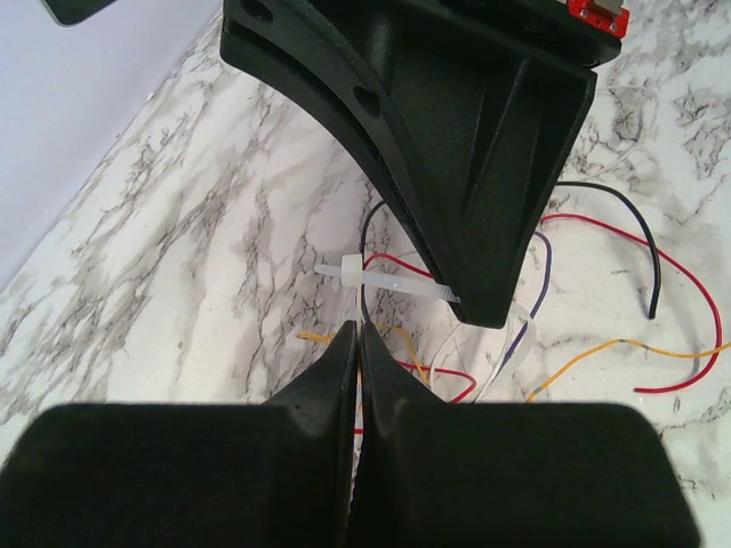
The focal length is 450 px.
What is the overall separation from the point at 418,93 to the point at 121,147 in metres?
0.517

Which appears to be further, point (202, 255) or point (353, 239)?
point (202, 255)

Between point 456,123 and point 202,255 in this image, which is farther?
point 202,255

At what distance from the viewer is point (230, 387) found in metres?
0.292

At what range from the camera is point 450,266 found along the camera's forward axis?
13.3 cm

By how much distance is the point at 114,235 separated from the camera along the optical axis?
436 mm

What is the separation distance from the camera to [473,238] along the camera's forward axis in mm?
134

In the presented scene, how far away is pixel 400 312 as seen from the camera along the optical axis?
0.273m

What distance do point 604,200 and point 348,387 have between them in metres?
0.229

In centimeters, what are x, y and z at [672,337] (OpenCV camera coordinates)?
(14.5, 2.9, 20.9)

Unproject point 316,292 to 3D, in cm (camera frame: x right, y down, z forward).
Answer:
(-3.3, 1.2, 30.5)

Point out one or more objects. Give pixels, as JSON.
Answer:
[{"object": "zip tie", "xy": [366, 277]}]

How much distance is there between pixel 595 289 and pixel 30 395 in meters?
0.427

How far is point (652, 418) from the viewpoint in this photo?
19.6cm

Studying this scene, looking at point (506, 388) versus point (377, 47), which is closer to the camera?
point (377, 47)

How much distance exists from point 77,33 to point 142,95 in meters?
0.092

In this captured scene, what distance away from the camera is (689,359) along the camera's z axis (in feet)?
0.665

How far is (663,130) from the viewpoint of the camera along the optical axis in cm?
26.7
